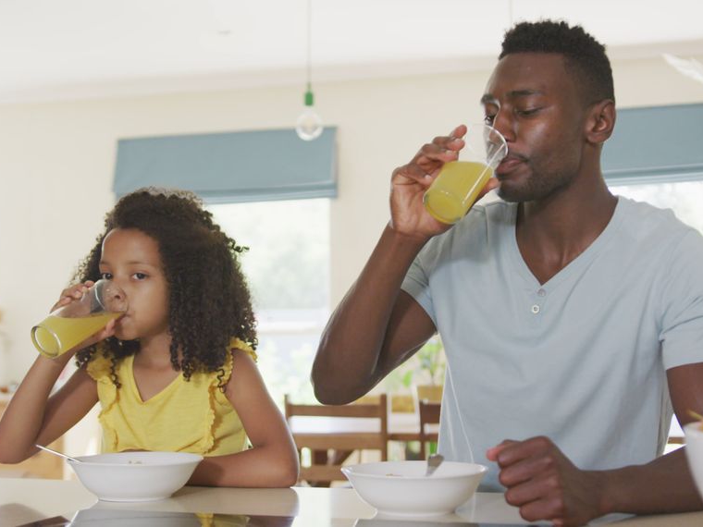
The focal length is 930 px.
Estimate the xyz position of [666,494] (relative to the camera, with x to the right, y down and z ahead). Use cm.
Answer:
(35, 26, 103)

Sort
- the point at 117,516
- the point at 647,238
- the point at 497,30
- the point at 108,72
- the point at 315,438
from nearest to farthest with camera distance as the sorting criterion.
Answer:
the point at 117,516 → the point at 647,238 → the point at 315,438 → the point at 497,30 → the point at 108,72

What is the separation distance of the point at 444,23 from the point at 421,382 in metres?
1.82

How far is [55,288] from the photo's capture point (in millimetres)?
5615

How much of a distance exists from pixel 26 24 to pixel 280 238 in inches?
70.8

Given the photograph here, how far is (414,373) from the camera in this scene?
4.85 metres

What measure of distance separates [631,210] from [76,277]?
3.58 ft

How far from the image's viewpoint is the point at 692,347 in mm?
1186

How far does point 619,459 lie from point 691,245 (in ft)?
1.07

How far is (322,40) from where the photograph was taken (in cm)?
456

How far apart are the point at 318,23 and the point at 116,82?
1.67m

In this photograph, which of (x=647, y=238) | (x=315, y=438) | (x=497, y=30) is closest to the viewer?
(x=647, y=238)

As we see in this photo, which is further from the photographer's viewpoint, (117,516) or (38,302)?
(38,302)

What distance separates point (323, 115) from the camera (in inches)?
204

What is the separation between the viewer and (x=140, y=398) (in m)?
1.62

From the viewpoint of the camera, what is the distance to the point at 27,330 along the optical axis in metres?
5.60

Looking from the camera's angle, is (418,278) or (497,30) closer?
(418,278)

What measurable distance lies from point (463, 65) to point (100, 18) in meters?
1.85

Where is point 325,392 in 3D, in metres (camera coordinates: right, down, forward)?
(-0.04, 0.20, 1.45)

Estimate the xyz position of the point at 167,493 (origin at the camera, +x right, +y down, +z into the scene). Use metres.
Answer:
(-0.23, 0.29, 1.18)

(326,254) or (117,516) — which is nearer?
(117,516)

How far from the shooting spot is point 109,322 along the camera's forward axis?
146cm

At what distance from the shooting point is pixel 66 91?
5596 millimetres
